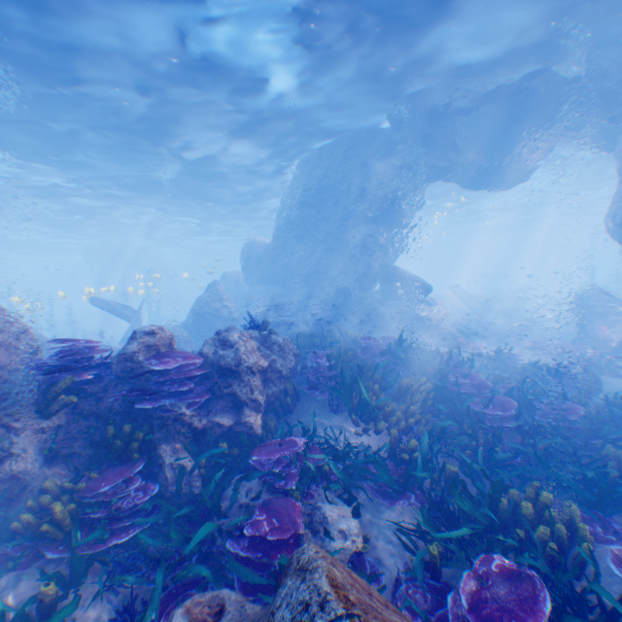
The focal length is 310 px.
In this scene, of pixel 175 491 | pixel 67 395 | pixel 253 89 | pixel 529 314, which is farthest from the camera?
pixel 529 314

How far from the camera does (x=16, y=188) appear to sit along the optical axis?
22.3 m

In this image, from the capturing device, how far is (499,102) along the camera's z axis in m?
13.0

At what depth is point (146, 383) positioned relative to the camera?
19.3 ft

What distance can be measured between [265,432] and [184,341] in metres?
10.3

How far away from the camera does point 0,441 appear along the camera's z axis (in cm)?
473

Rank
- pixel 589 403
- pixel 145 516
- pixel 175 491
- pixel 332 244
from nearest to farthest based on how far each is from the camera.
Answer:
pixel 145 516 < pixel 175 491 < pixel 589 403 < pixel 332 244

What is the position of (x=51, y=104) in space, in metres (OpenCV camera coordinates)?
(-11.12, -8.87, 13.35)

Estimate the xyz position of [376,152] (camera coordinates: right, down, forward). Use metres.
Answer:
(3.59, -8.70, 17.03)

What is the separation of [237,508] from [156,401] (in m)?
2.29

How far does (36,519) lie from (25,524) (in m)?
0.11

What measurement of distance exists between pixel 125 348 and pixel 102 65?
11834mm

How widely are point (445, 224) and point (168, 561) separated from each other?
48.5 metres

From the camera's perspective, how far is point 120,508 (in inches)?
187

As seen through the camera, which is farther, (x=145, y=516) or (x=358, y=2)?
(x=358, y=2)

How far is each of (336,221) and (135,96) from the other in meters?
11.6

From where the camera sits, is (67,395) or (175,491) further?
(67,395)

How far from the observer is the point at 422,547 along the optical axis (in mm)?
4863

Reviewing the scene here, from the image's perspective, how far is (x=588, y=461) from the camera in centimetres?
632

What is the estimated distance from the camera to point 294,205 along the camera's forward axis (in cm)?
2014

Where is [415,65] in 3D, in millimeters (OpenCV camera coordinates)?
(4131, -9703, 12297)

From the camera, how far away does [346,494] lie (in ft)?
18.8

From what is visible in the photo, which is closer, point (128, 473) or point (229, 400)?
point (128, 473)
